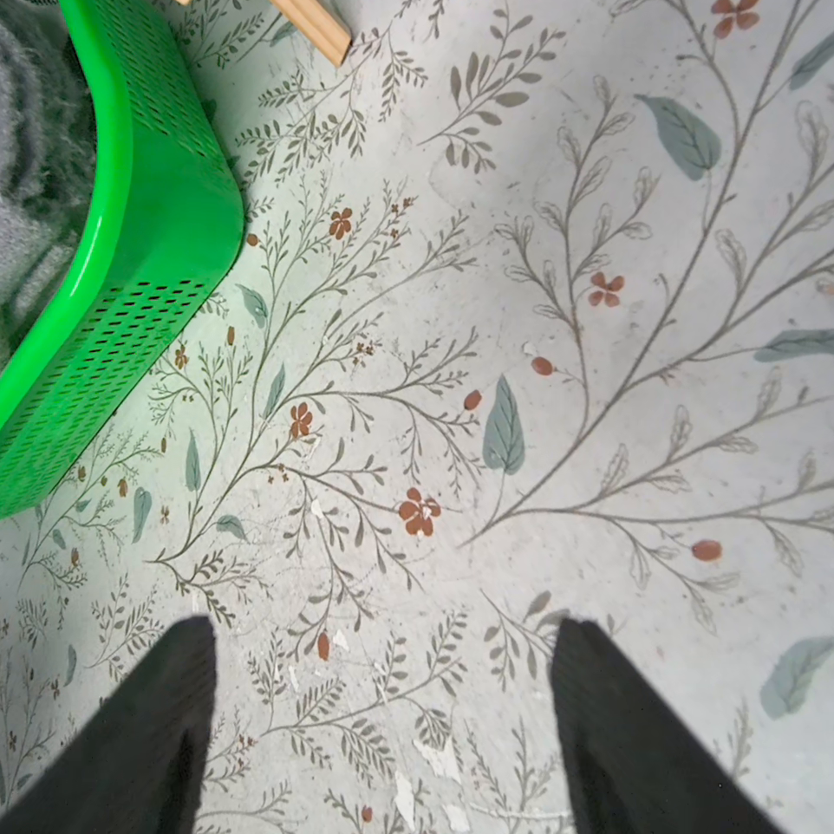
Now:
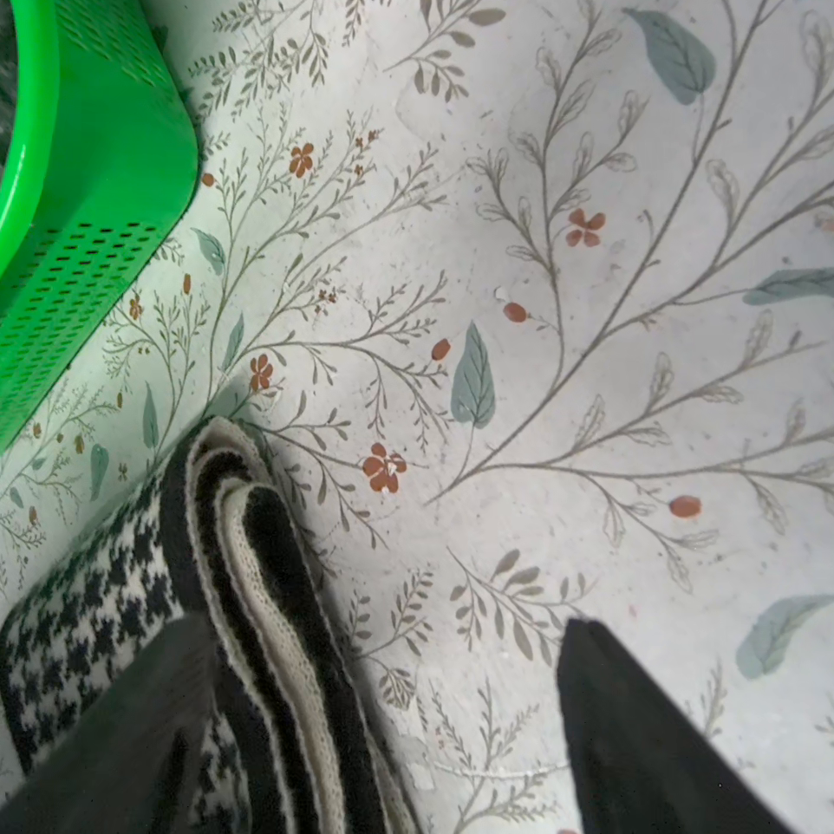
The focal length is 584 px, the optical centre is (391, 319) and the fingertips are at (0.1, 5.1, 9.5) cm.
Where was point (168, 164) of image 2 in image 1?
[217, 226]
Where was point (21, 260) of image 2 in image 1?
[88, 316]
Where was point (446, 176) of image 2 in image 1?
[476, 240]
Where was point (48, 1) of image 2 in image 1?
[122, 88]
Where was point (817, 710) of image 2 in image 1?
out of view
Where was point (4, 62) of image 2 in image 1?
[79, 141]
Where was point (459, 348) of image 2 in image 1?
[490, 399]
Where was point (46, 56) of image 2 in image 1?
[121, 137]
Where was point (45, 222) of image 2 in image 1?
[111, 282]
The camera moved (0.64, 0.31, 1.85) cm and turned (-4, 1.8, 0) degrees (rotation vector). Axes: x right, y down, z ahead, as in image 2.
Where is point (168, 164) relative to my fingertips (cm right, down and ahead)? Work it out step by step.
Same point in image 1: (217, 226)
Lens distortion: small
Without the rotation = (217, 226) rotated by (4, -1.8, 0) degrees = (194, 182)
Parallax in x = 194 - 168 = 26 px
Pixels from centre = 194 - 391 = -197 px
Depth = (focal length * move right - pixels from centre * move ahead) / parallax = (584 * 0.64 - (-197) * 1.85) / 26 = (373.76 - (-364.45)) / 26 = 738.21 / 26 = 28.4 cm
Right of the camera ≈ -10.8 cm
Down from the camera ≈ -7.1 cm
From the fingertips = (right, down, depth) - fingertips = (-10.8, -7.1, 28.4) - (0.1, 5.1, 9.5) = (-10.9, -12.2, 18.9) cm
Would closing now pinch that exact spot? no
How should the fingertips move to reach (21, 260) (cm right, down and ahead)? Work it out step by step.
Same point in image 1: (88, 316)
Lens distortion: small
Without the rotation = (88, 316) rotated by (4, -1.8, 0) degrees = (63, 275)
Parallax in x = 63 - 21 = 42 px
Pixels from centre = 63 - 391 = -328 px
Depth = (focal length * move right - pixels from centre * move ahead) / parallax = (584 * 0.64 - (-328) * 1.85) / 42 = (373.76 - (-606.8)) / 42 = 980.56 / 42 = 23.3 cm
Right of the camera ≈ -14.8 cm
Down from the camera ≈ -2.2 cm
From the fingertips = (right, down, depth) - fingertips = (-14.8, -2.2, 23.3) - (0.1, 5.1, 9.5) = (-14.9, -7.3, 13.8) cm
Would closing now pinch that exact spot? no
